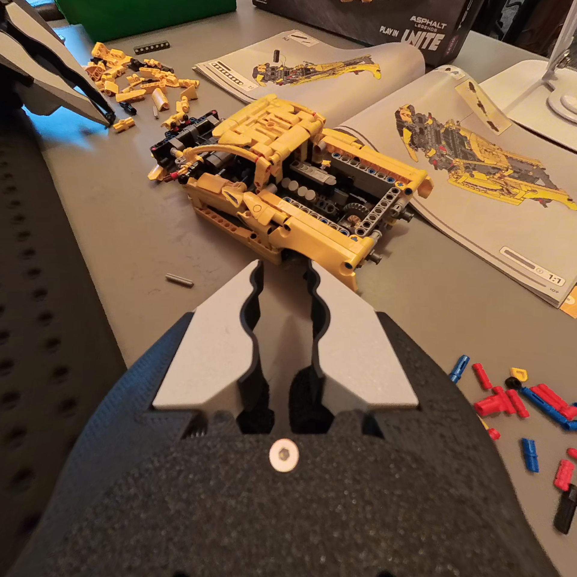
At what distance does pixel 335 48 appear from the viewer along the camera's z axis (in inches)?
14.65

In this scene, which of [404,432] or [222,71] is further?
[222,71]

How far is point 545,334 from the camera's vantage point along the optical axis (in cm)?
17.0

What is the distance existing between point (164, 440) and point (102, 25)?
0.62 meters

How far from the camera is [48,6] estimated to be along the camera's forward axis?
0.44 metres

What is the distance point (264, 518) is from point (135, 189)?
0.941ft

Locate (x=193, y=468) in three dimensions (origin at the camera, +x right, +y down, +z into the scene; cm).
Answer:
(-1.9, 3.5, 4.8)

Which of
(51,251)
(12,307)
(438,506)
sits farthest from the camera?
(51,251)

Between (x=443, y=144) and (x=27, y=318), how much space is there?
377 mm

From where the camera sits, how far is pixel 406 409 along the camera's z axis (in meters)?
0.06

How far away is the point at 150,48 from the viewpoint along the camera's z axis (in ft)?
1.25

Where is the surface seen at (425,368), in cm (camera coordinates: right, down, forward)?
(4.1, 2.4, 7.2)

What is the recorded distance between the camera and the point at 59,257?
0.618ft

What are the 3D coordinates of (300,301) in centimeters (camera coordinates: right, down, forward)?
(0.9, 1.0, 18.5)

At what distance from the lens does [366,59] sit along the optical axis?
29.8 cm

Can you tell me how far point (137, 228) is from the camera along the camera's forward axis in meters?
0.22

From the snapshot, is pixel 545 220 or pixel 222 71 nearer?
pixel 545 220

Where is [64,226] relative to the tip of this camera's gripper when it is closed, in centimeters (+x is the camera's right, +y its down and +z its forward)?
(-19.6, -4.0, 6.1)

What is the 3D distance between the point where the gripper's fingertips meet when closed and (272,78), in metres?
0.33

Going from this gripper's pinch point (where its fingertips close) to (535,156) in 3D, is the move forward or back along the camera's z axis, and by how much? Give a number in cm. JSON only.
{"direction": "forward", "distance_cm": 10.1}

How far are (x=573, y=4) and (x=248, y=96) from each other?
0.34 meters

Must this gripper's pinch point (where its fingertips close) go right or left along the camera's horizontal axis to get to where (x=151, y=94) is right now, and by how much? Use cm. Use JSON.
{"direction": "left", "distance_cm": 18.0}

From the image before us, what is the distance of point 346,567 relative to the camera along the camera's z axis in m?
0.04

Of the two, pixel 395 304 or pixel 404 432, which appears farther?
pixel 395 304

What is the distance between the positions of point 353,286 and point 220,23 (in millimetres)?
572

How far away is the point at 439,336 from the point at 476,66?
1.399 ft

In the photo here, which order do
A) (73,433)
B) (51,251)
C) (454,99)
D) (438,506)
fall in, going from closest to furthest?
(438,506) < (73,433) < (51,251) < (454,99)
